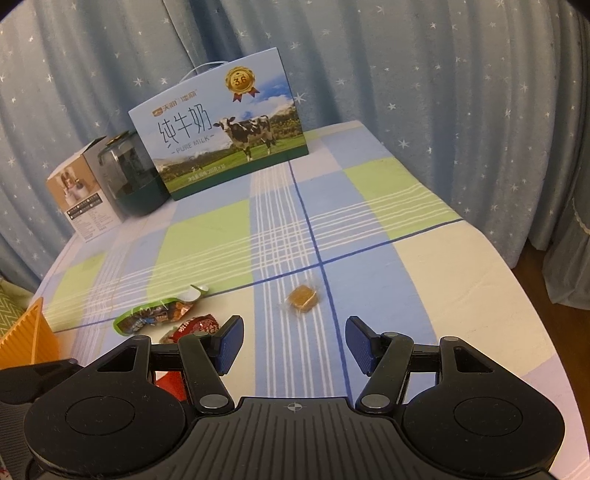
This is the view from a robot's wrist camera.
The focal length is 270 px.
Quick check: how far is the point at 129,171 from the point at 100,296, in m? Tell me briefly. Approximately 0.241 meters.
What distance is the point at 116,292 from the camera at, in m? Answer in a sentence. The depth is 0.343 meters.
which is nearer, the point at 129,171 or the point at 449,96
Tell me briefly. The point at 129,171.
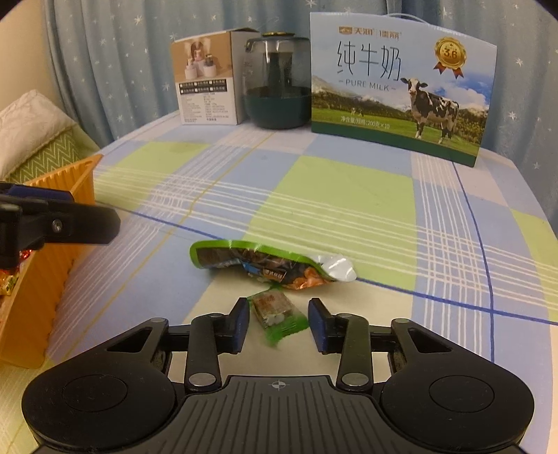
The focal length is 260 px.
Quick check: how far is the point at 335,307 from the point at 331,168, in m? Tell me briefly. Approximately 0.189 meters.
What distance is the point at 261,407 from the camera at, in m? Answer in a sentence. The depth is 0.048 meters.
which is nearer, the point at 115,389 or the point at 438,279
Tell me briefly. The point at 115,389.
